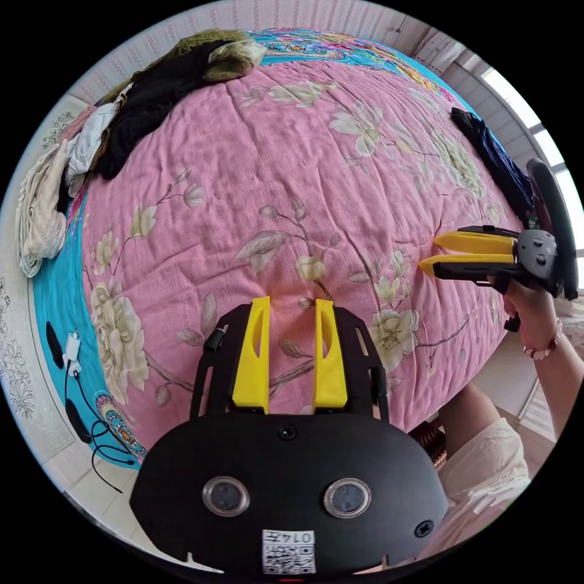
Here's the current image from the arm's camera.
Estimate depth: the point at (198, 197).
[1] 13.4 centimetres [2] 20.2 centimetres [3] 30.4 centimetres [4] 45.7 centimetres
1
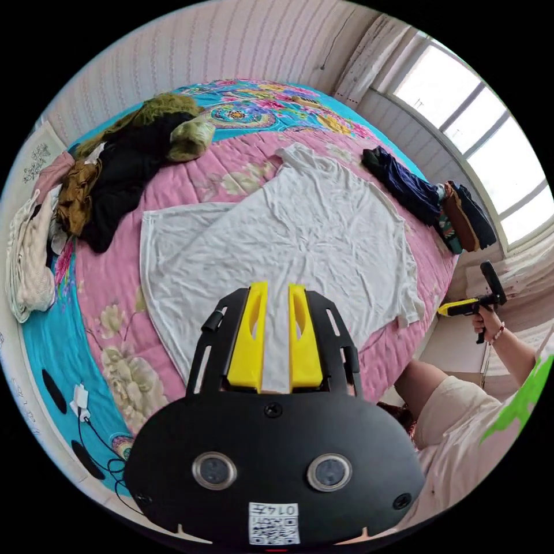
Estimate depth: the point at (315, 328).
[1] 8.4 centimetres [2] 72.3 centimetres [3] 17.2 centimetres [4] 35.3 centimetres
1
